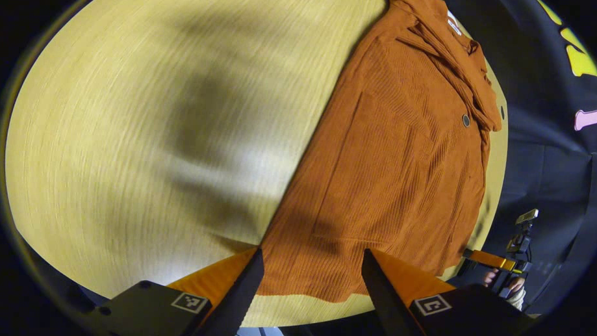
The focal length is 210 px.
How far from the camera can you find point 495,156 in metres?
0.389

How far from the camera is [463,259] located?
0.361 metres

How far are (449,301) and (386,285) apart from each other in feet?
0.126

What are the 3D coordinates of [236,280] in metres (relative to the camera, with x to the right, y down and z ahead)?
(-0.035, 0.068, 0.094)

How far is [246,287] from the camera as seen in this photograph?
0.328ft

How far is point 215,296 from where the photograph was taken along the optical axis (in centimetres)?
7.5

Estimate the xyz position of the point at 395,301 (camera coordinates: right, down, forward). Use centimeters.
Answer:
(4.3, 7.1, 6.9)

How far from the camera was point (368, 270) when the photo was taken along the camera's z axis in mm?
120

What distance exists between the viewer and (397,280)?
88 millimetres

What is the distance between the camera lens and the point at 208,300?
0.066m

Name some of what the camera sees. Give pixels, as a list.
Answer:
- round wooden table (151,127)
- rust-orange ribbed button-up garment (398,153)

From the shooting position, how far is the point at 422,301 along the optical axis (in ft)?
0.193
